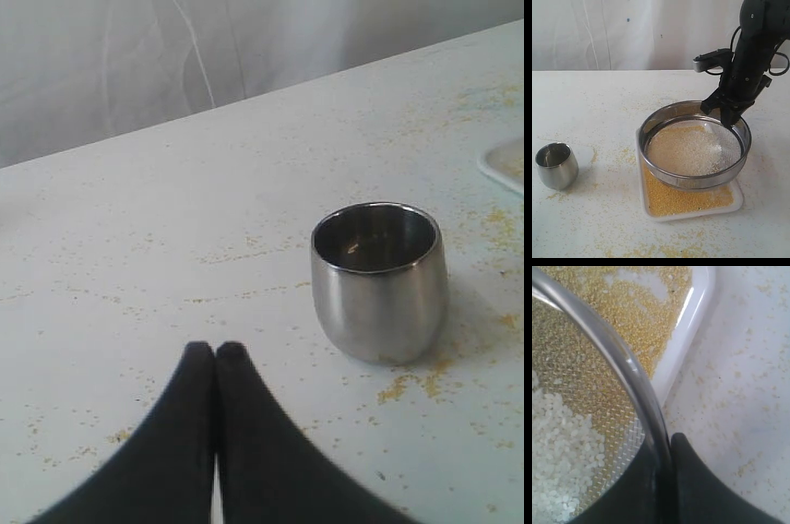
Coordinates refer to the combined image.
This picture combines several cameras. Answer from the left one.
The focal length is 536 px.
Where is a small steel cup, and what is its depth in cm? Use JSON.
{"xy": [378, 281], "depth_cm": 27.2}
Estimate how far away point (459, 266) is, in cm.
36.4
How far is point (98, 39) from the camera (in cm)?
73.7
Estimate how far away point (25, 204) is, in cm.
60.9
